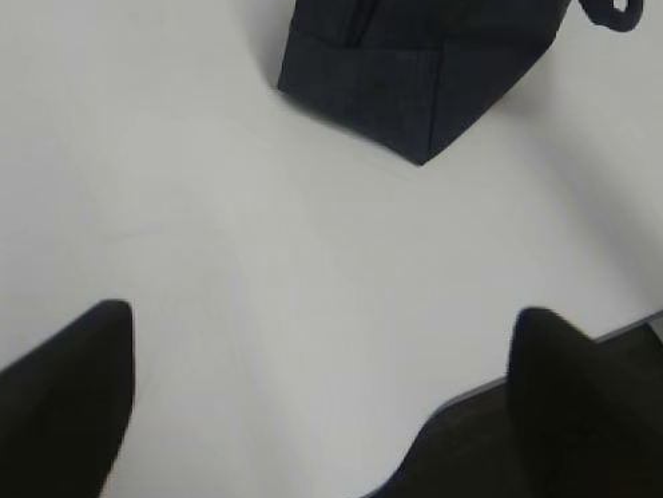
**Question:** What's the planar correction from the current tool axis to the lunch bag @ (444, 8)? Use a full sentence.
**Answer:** To center the lunch bag @ (444, 8) on the tool axis, the gripper moves 6.3 cm to the right and 2.8 cm up.

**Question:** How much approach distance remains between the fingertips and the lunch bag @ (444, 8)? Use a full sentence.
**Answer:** Moving straight along its axis, the tool tip reaches the level of the lunch bag @ (444, 8) after 23.3 cm.

